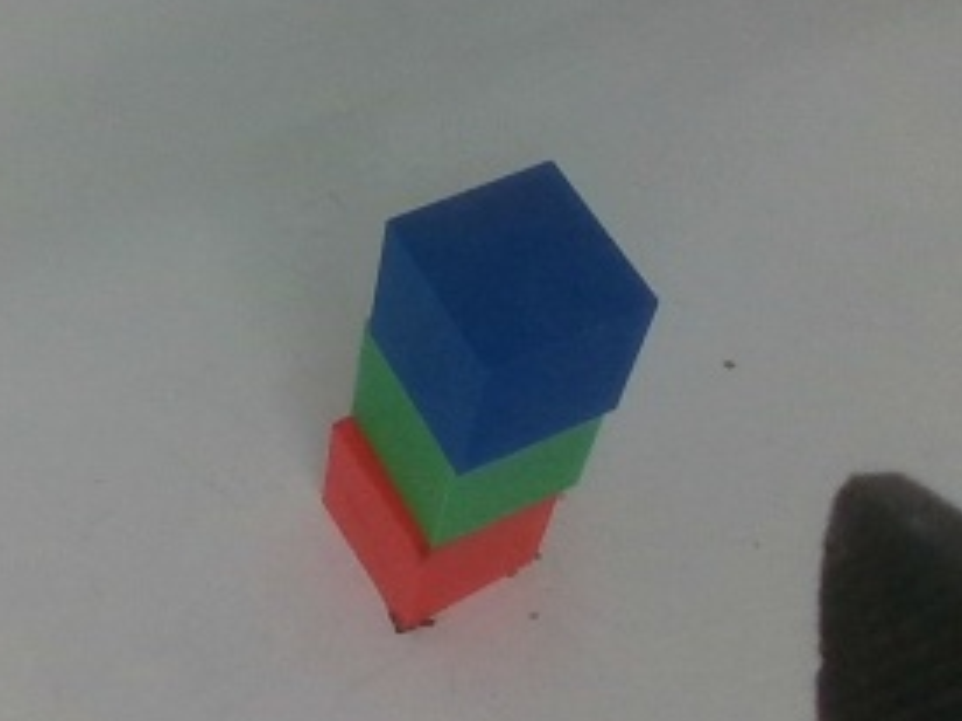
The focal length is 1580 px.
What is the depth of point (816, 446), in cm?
54.0
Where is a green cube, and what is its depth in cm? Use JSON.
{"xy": [456, 498], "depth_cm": 42.9}
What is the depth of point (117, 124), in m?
0.627
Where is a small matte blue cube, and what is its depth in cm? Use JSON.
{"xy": [512, 320], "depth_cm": 38.4}
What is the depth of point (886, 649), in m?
0.107
